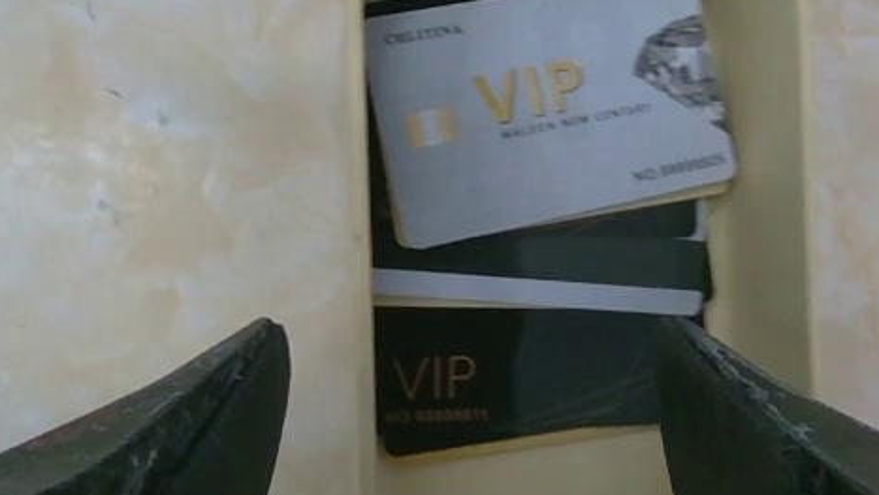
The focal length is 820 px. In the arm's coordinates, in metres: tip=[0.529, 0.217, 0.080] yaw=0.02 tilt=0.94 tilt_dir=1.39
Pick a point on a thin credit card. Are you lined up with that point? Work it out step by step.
Thin credit card: at (488, 373)
Where the gripper would land if lowered vertically: (423, 322)
Gap right in the picture ≈ 0.016 m
Gap up in the picture ≈ -0.012 m
Picture right, in the arm's axes = (cos(yaw), sin(yaw)) = (cos(0.02), sin(0.02)) = (1.000, 0.020)
Picture up, in the arm's axes = (-sin(yaw), cos(yaw)) = (-0.020, 1.000)
Move = gap right × picture right + gap up × picture up = 0.016 × (1.000, 0.020) + (-0.012) × (-0.020, 1.000) = (0.016, -0.012) m
Target = tip + move = (0.529, 0.217) + (0.016, -0.012) = (0.545, 0.205) m
Length of the move = √(0.016² + (-0.012)²) = 0.02000 m
Lined up (within 0.02 m)? 0.02000 ≥ 0.02, so no
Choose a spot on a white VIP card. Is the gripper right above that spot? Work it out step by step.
White VIP card: at (543, 89)
Where the gripper would land if lowered vertically: (423, 322)
Gap right in the picture ≈ 0.027 m
Gap up in the picture ≈ 0.055 m
Picture right, in the arm's axes = (cos(yaw), sin(yaw)) = (cos(0.02), sin(0.02)) = (1.000, 0.020)
Picture up, in the arm's axes = (-sin(yaw), cos(yaw)) = (-0.020, 1.000)
Move = gap right × picture right + gap up × picture up = 0.027 × (1.000, 0.020) + 0.055 × (-0.020, 1.000) = (0.026, 0.056) m
Target = tip + move = (0.529, 0.217) + (0.026, 0.056) = (0.555, 0.273) m
Length of the move = √(0.026² + 0.056²) = 0.062 m
Lined up (within 0.02 m)? 0.062 ≥ 0.02, so no
